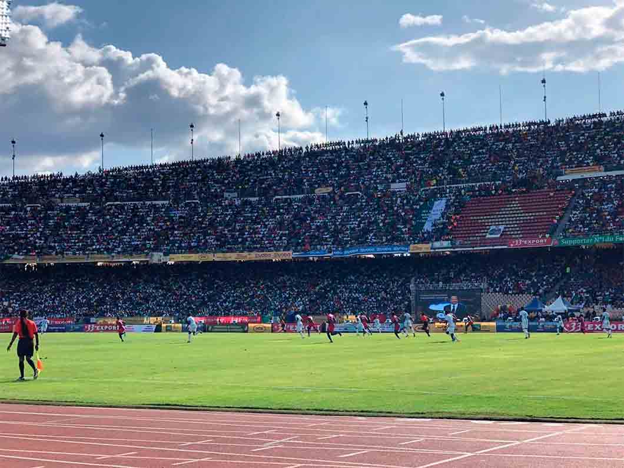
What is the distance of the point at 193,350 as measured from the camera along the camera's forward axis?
147 feet

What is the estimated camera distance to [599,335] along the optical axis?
53250 millimetres

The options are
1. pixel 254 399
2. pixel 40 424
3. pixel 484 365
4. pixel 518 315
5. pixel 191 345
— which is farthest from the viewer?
pixel 518 315

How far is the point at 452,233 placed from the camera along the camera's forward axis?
78.9 metres

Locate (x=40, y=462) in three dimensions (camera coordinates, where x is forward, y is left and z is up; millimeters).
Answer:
(13766, 4173, -3518)

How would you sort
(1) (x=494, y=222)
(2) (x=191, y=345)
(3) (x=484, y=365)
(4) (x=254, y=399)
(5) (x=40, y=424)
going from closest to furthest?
(5) (x=40, y=424) < (4) (x=254, y=399) < (3) (x=484, y=365) < (2) (x=191, y=345) < (1) (x=494, y=222)

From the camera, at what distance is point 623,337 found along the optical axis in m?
50.4

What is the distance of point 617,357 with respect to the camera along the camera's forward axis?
108ft

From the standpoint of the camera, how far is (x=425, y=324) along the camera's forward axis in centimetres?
5734

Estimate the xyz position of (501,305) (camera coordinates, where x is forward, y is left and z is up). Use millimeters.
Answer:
(70250, -14884, -5630)

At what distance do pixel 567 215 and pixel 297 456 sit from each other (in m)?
65.1

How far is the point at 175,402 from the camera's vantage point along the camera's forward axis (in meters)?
21.7

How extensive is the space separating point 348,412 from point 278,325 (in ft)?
174

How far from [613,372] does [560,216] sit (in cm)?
5077

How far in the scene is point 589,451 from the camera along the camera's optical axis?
13695 mm

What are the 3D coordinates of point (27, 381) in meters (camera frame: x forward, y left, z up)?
(28.05, 8.89, -4.61)

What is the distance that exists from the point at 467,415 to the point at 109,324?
211ft

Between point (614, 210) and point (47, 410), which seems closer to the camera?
point (47, 410)

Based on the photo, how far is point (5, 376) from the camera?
30016mm

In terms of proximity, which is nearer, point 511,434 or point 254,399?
point 511,434

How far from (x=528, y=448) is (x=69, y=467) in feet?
23.2

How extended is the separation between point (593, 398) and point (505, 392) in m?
2.46
